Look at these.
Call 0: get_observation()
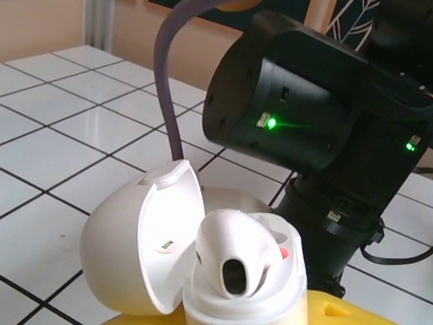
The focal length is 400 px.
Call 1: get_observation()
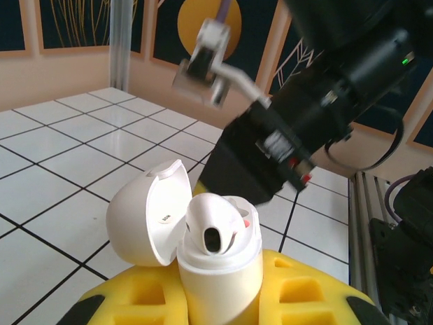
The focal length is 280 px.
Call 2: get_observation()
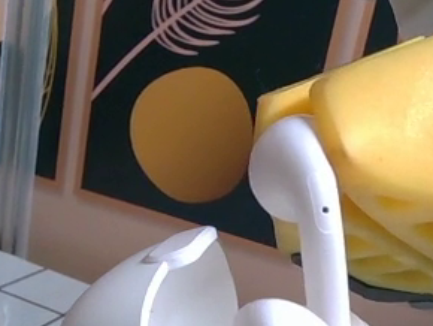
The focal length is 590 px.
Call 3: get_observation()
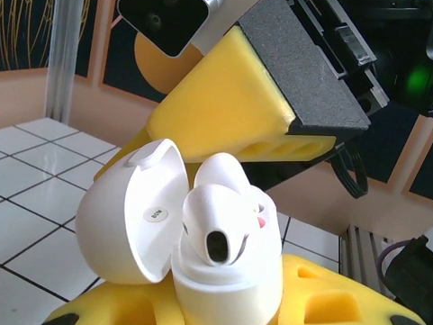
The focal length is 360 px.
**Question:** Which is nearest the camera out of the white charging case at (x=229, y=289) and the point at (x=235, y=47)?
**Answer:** white charging case at (x=229, y=289)

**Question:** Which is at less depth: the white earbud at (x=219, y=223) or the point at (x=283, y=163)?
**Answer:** white earbud at (x=219, y=223)

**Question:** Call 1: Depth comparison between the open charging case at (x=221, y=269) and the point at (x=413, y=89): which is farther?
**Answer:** point at (x=413, y=89)

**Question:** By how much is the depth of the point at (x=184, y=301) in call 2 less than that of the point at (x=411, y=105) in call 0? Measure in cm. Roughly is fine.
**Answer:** 10

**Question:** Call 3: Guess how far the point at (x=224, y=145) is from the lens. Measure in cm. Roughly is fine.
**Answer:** 10

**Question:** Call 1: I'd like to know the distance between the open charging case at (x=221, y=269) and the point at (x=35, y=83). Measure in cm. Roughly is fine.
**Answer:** 72

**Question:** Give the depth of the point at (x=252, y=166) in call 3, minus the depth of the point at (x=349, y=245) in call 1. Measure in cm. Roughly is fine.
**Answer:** -26

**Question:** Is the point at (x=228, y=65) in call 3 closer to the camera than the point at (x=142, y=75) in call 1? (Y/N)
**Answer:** Y

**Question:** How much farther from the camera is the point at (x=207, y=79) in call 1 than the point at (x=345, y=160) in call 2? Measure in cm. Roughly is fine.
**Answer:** 13

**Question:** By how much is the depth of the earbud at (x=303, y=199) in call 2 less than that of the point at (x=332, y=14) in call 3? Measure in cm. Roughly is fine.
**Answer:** 6

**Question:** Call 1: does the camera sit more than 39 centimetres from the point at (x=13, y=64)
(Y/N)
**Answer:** Y

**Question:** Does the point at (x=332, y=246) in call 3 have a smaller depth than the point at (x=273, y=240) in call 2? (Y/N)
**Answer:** Y

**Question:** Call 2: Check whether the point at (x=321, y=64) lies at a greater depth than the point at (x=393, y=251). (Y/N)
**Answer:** Y

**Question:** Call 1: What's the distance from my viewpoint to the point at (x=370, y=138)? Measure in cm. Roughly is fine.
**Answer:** 66

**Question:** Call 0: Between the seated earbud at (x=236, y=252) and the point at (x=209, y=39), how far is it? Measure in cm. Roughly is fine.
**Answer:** 75

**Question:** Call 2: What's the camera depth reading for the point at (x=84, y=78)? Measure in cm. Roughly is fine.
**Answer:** 86

